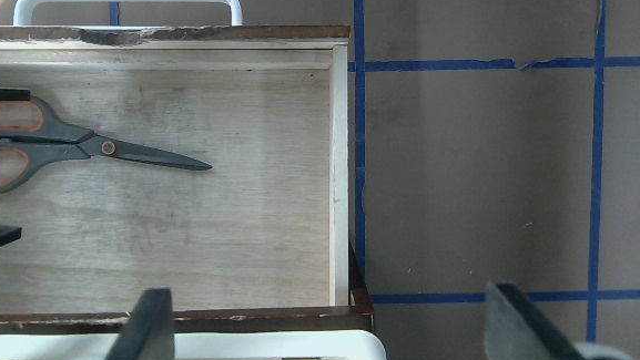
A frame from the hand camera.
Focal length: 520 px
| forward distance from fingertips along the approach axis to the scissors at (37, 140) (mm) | 235 |
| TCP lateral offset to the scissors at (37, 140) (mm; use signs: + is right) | -206 |
